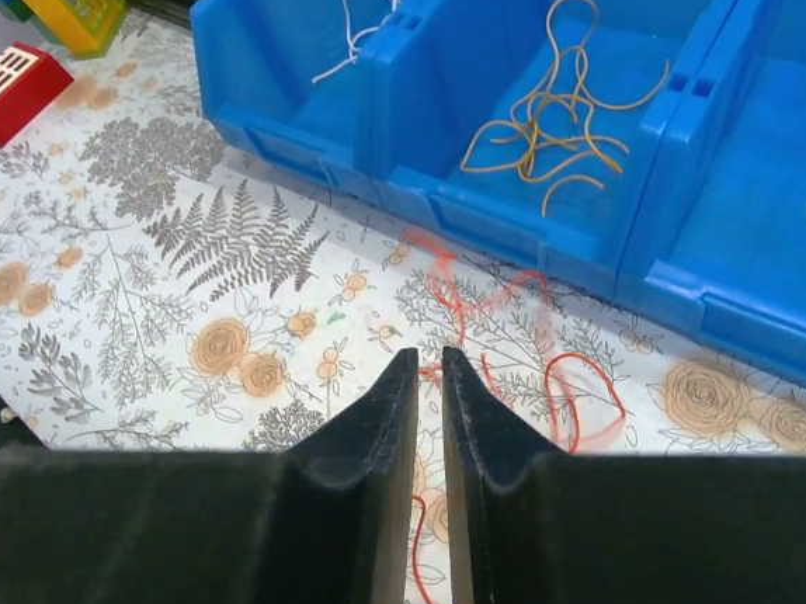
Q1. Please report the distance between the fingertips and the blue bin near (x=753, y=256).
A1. 9.6 inches.

